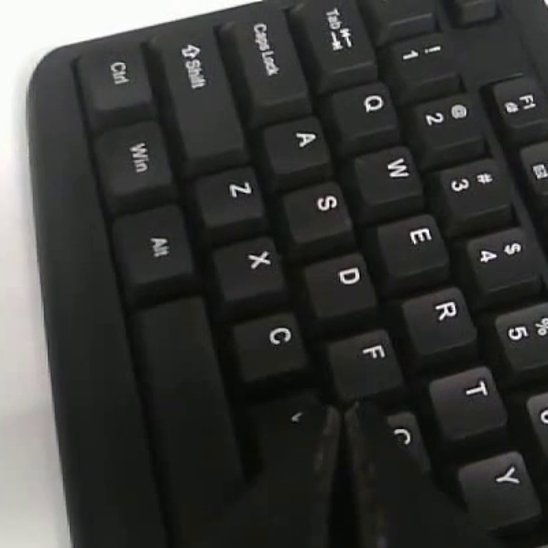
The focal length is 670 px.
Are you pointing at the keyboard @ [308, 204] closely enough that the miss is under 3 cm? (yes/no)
No
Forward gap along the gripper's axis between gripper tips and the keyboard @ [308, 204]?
Still 56 mm.
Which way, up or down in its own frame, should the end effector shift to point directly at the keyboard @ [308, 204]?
Shift up.
